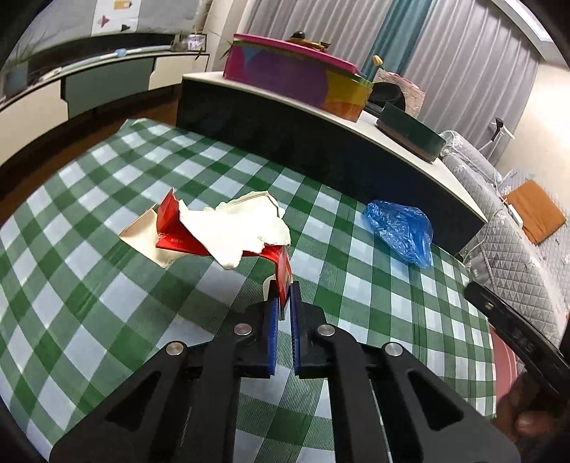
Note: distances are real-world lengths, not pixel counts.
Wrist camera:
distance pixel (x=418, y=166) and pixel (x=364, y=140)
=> 9.0 cm
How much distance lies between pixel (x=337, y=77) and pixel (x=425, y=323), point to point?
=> 34.2 cm
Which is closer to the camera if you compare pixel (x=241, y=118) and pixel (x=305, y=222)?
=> pixel (x=305, y=222)
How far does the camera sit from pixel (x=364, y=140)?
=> 26.9 cm
